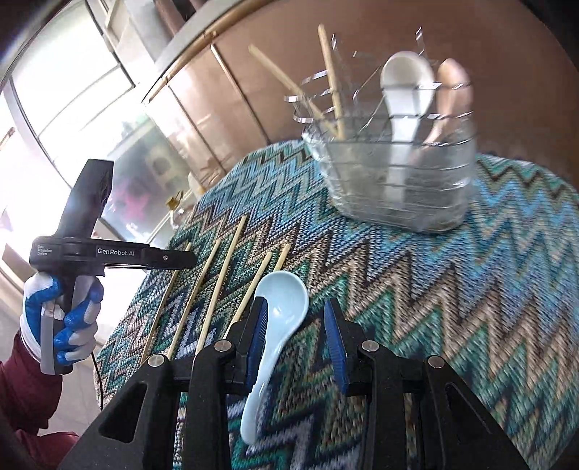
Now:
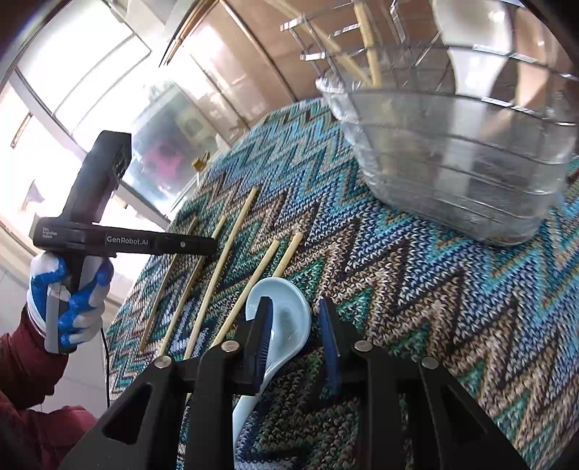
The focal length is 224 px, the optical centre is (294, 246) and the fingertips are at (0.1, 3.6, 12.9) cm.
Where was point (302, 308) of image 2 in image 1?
[302, 291]
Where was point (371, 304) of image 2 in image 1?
[348, 283]
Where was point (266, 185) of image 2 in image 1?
[253, 213]
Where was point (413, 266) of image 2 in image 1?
[374, 255]
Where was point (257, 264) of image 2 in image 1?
[255, 271]
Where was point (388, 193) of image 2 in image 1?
[351, 210]
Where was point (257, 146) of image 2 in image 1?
[240, 182]
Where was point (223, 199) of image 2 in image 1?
[214, 227]
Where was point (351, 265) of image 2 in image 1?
[330, 261]
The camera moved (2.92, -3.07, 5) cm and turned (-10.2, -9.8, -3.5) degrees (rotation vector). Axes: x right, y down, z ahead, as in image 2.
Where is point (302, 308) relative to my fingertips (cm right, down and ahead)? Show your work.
Same point in image 1: (302, 291)
Lens distortion: small
Without the rotation = (302, 291) rotated by (10.2, 9.8, 3.5) degrees = (339, 253)
Shift in y = 253 - 308 = -55 px
Pixels from centre = 253 - 246 = 7 px
Depth = (focal length * move down - pixels from centre * move ahead) / shift = (224 * (-3.07) - 7 * 5) / (-55) = (-687.68 - 35) / (-55) = -722.68 / (-55) = 13.1 cm
Right of the camera = (x - centre x) * depth / focal length = (302 - 294) * 13.1 / 224 = 0.5 cm
Down from the camera = (y - centre y) * depth / focal length = (308 - 246) * 13.1 / 224 = 3.6 cm
From the fingertips = (right, down, depth) - fingertips = (0.5, 3.6, 13.1) - (0.1, 3.6, 12.9) = (0.4, 0.0, 0.2) cm
Between the fingers? yes
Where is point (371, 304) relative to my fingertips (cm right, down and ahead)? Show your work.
Same point in image 1: (348, 283)
Lens distortion: small
Without the rotation = (348, 283) rotated by (10.2, 9.8, 3.5) degrees = (388, 248)
Shift in y = 248 - 304 = -56 px
Pixels from centre = 248 - 246 = 2 px
Depth = (focal length * move down - pixels from centre * move ahead) / shift = (224 * (-3.07) - 2 * 5) / (-56) = (-687.68 - 10) / (-56) = -697.68 / (-56) = 12.5 cm
Right of the camera: about 4.6 cm
Down from the camera: about 3.5 cm
From the fingertips = (right, down, depth) - fingertips = (4.6, 3.5, 12.5) - (0.1, 3.6, 12.9) = (4.5, -0.1, -0.4) cm
Between the fingers? maybe
